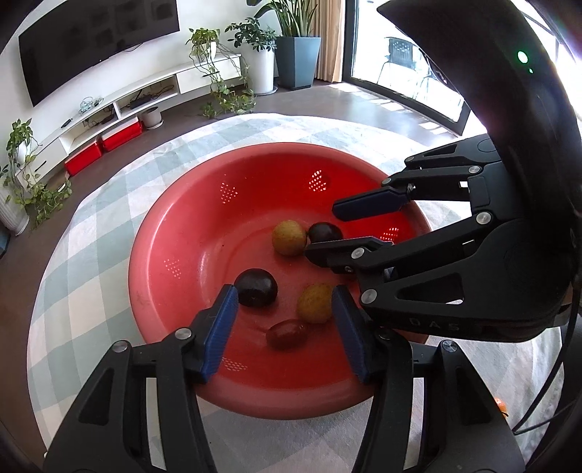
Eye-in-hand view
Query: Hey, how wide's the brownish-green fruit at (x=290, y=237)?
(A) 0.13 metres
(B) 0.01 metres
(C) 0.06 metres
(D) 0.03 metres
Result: D
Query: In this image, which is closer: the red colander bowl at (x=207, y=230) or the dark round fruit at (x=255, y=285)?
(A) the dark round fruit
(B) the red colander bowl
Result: A
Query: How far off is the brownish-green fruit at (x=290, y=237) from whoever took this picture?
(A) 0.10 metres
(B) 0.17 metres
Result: B
